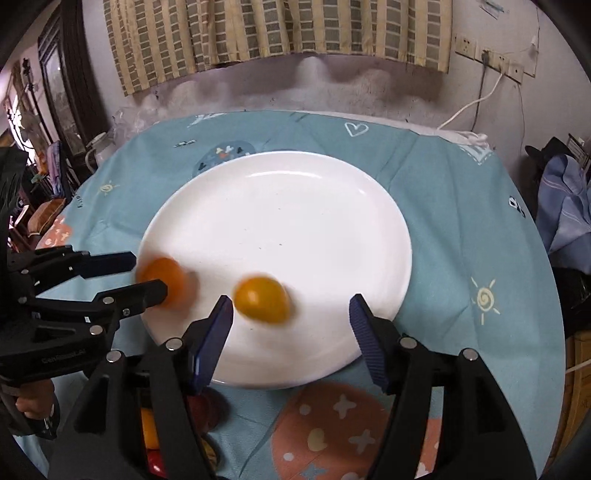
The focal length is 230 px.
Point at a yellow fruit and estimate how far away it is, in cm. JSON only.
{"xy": [261, 299], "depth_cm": 15.2}
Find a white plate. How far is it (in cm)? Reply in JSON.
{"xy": [302, 219], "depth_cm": 23.2}
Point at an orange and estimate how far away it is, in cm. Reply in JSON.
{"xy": [163, 268], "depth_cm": 16.5}
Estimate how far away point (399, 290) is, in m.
0.148
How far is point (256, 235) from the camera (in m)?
0.226
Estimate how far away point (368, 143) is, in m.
0.319
